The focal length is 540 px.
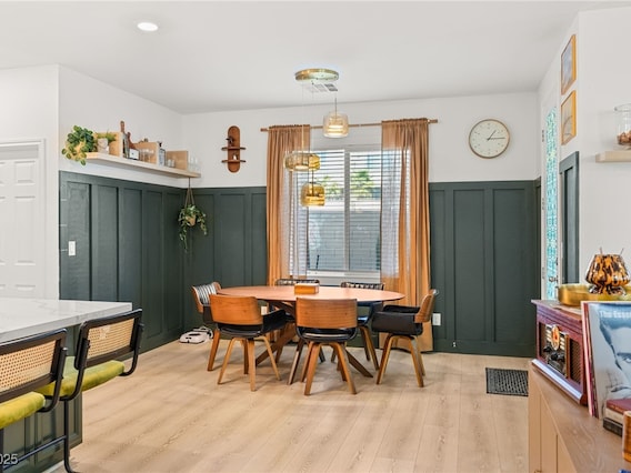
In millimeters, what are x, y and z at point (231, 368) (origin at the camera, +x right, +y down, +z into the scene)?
(-793, 1245, 5099)

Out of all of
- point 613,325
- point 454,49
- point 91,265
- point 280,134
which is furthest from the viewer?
point 280,134

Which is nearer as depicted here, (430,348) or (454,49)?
(454,49)

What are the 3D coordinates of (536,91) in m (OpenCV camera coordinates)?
(2.28, -1.50, 5.60)

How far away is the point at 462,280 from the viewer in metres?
5.87

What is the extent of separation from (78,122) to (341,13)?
275cm

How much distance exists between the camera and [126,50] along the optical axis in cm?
432

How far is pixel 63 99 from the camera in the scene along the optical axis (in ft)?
15.7

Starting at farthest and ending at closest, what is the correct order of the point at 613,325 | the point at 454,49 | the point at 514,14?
the point at 454,49 > the point at 514,14 > the point at 613,325

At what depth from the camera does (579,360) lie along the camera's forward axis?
1.52 metres

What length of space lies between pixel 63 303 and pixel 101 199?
248cm

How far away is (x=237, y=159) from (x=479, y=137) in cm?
281

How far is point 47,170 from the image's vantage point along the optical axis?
15.6ft

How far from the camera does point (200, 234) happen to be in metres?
6.75

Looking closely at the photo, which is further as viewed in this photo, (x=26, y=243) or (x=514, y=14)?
(x=26, y=243)

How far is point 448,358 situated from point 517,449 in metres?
2.45

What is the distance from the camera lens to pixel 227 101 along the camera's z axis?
6070 millimetres

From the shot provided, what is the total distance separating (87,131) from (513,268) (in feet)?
14.5

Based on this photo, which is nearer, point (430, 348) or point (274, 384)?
point (274, 384)

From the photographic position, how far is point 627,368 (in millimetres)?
1351

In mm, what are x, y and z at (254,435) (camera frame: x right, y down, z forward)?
(-383, 1260, 3409)

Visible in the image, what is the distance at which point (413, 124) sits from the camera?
5.88 metres

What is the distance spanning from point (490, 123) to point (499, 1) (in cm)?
245
